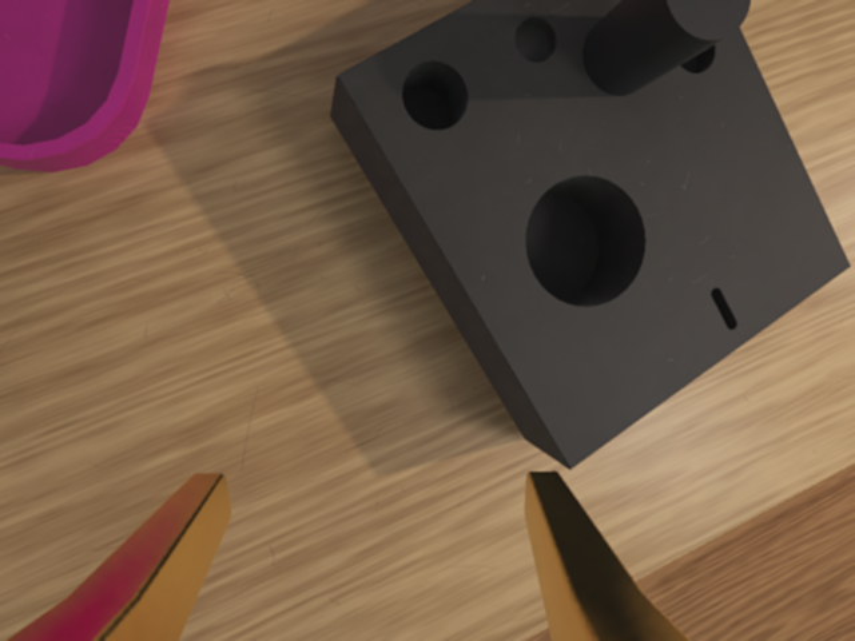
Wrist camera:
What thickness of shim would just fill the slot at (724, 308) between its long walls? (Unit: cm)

~0.5 cm

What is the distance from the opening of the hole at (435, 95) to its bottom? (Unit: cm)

~2.4 cm

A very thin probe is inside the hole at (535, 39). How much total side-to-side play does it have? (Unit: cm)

~1.5 cm

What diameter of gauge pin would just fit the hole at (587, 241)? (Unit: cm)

~4.5 cm

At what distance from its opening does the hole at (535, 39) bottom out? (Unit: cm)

~0.5 cm

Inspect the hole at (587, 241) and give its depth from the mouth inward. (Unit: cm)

~3.3 cm

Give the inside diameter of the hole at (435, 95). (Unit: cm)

~2.2 cm

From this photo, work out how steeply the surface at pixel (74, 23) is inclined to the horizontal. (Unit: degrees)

~0°

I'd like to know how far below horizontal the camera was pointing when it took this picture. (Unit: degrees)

~77°

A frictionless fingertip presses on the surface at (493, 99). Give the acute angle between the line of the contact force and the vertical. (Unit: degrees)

~0°

